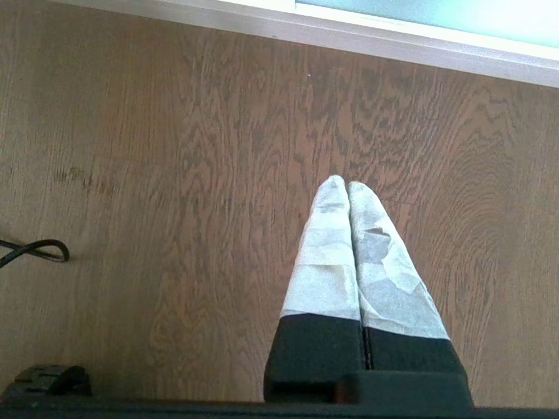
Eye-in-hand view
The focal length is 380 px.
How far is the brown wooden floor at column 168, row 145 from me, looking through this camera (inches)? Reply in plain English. The camera is 22.9 inches from the brown wooden floor at column 168, row 145.
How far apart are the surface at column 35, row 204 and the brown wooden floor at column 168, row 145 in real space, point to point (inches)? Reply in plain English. They're about 8.7 inches apart.
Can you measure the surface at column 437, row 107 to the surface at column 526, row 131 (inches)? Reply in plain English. That's roughly 5.9 inches.
